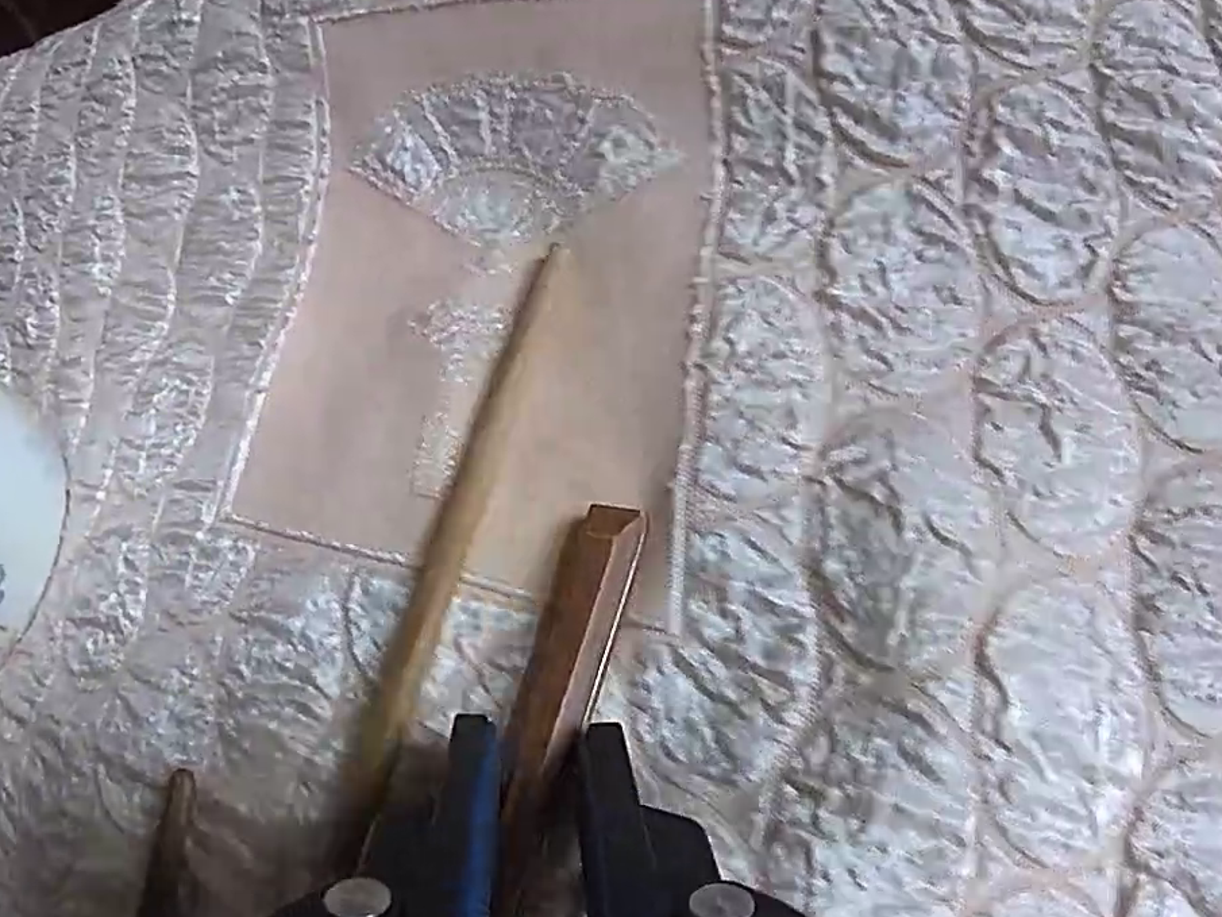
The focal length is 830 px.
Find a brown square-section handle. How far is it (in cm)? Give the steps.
Position in the image: (581, 612)
Opposite edges: (498, 887), (614, 506)
Size in the image = sqrt((614 - 498)**2 + (887 - 506)**2) = 398 px
Actual size ~ 6.3 cm
Distance from the camera = focal length * actual size / size in the image = 830 * 6.3 / 398 = 13.1 cm
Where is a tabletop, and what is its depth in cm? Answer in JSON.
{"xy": [1121, 220], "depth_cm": 11.5}
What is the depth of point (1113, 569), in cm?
10.6
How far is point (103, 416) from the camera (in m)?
0.20
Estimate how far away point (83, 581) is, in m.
0.18
